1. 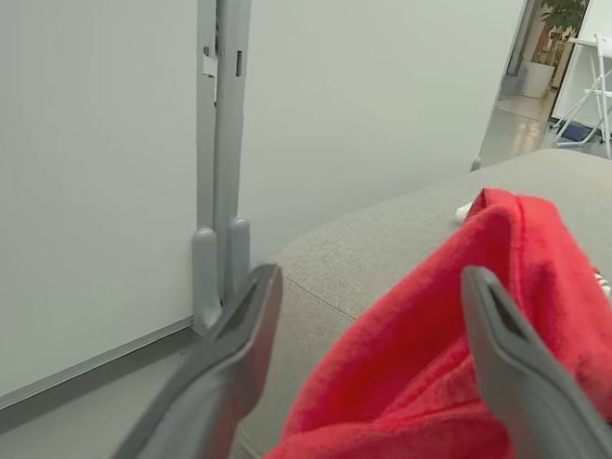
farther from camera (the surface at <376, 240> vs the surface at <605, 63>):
surface at <605, 63>
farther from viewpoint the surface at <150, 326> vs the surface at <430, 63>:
surface at <430, 63>
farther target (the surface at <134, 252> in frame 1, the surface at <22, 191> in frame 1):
surface at <134, 252> in frame 1
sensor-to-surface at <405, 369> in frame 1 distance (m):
0.127
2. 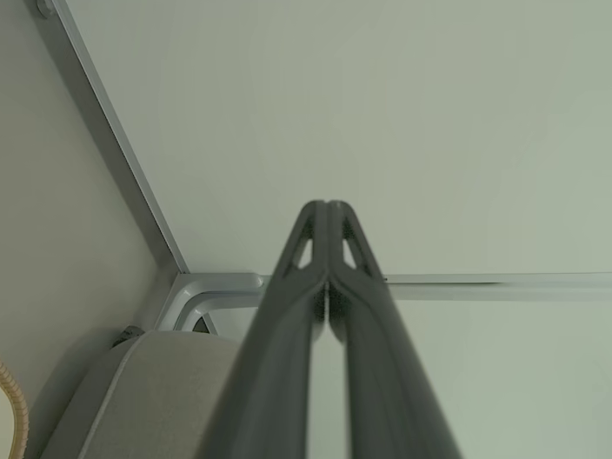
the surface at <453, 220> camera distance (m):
0.715
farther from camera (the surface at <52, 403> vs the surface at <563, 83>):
surface at <52, 403>
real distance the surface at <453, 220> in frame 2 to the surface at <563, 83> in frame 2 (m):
0.270
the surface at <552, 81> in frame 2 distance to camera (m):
0.528
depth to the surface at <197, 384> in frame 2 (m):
0.625
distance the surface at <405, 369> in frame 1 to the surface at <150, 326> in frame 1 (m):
0.664
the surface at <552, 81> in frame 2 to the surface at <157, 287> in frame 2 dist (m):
0.822
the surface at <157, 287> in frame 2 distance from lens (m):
0.933
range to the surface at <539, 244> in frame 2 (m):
0.723
